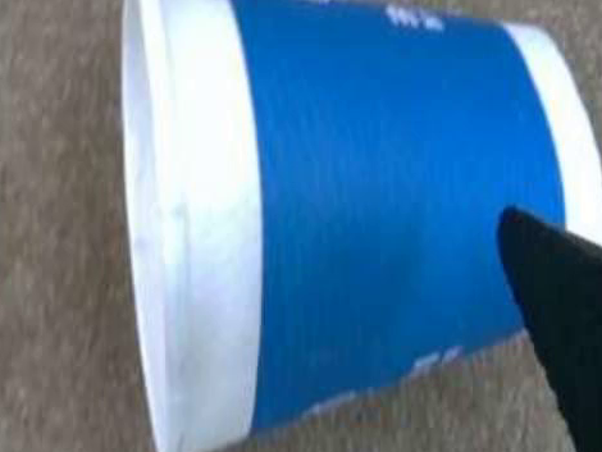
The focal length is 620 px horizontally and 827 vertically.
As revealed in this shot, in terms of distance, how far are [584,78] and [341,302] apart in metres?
0.128

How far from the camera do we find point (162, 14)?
0.125 m

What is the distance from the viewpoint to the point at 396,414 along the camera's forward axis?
19.5 centimetres

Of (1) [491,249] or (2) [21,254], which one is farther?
(2) [21,254]

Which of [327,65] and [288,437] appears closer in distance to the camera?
[327,65]

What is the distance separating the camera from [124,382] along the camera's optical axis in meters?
0.178

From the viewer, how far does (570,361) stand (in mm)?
110

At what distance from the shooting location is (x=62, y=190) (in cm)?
17.8

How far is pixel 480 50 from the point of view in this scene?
0.524ft

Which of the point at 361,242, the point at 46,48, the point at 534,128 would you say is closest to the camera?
the point at 361,242

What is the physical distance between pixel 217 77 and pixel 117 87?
75 mm

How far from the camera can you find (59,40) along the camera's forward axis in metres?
0.182

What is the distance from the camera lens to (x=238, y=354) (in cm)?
13.1

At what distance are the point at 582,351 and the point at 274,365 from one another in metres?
0.058

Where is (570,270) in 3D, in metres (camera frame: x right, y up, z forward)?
(0.044, -0.006, 0.110)

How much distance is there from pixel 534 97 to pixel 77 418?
0.457ft

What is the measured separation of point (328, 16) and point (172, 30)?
3.9 cm

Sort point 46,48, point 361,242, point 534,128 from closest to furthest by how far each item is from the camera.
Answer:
point 361,242 → point 534,128 → point 46,48

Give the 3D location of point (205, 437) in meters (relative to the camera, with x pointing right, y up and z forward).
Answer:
(-0.023, -0.037, 0.143)

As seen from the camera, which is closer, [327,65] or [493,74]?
[327,65]

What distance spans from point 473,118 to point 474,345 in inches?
1.74

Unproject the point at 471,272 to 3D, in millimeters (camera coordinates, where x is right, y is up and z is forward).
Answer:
(39, -8, 150)

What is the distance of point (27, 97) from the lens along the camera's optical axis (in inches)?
7.03
